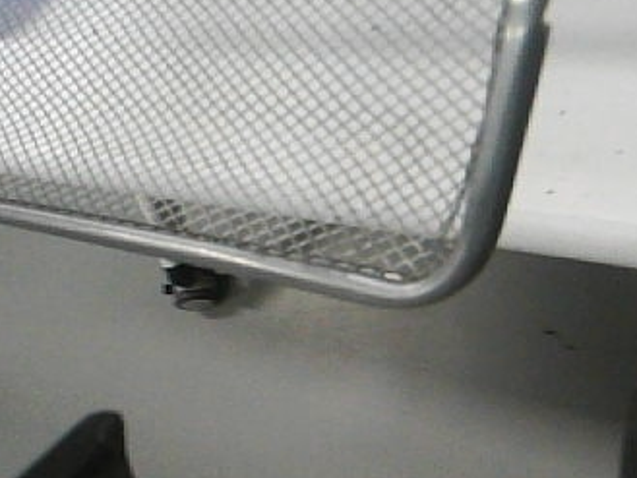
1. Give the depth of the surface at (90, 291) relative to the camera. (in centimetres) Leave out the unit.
146.7
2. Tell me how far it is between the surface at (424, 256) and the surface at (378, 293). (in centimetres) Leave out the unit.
1.0
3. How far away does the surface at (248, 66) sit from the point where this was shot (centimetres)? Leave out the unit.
33.8
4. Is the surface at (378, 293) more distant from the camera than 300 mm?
No.
